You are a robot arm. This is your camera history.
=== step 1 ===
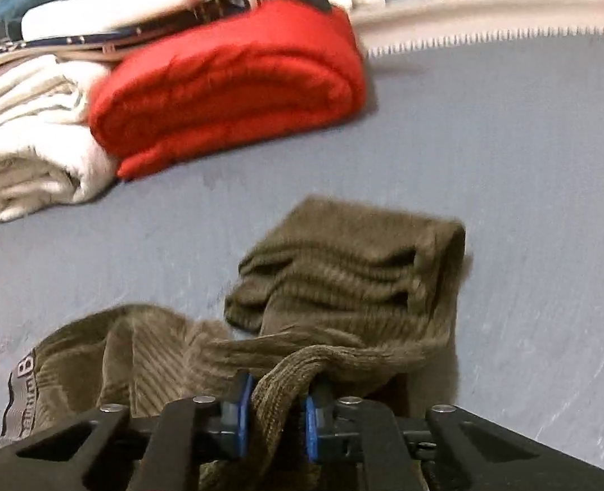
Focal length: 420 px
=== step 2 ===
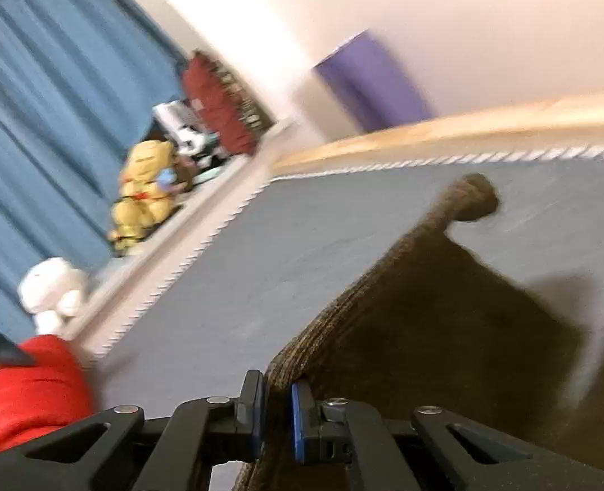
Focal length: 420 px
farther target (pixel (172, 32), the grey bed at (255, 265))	Pixel (172, 32)
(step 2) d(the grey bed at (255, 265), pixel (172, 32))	972 mm
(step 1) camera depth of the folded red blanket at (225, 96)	795 mm
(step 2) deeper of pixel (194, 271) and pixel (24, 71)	Pixel (24, 71)
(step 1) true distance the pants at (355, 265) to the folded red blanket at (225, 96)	601 mm
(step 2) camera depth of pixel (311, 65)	1310 mm
